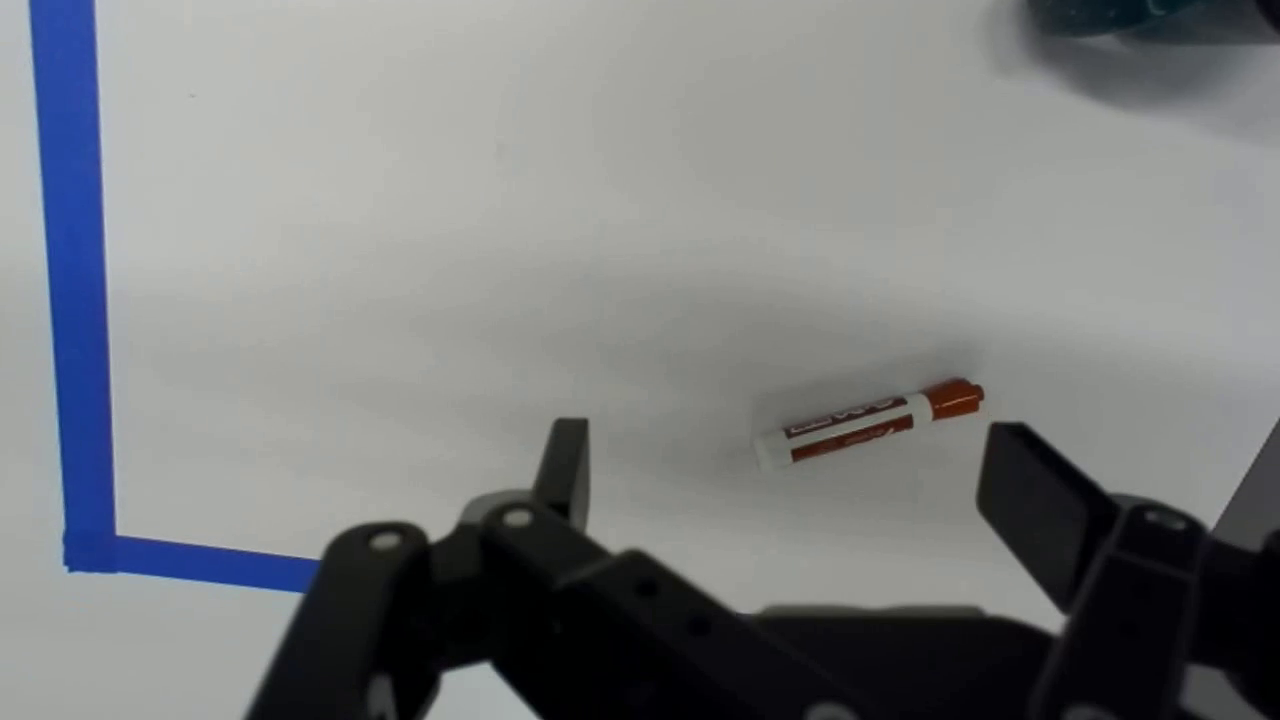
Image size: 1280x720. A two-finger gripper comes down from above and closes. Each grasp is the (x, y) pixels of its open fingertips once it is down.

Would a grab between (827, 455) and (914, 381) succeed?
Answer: No

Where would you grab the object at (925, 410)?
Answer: [[858, 392], [872, 448]]

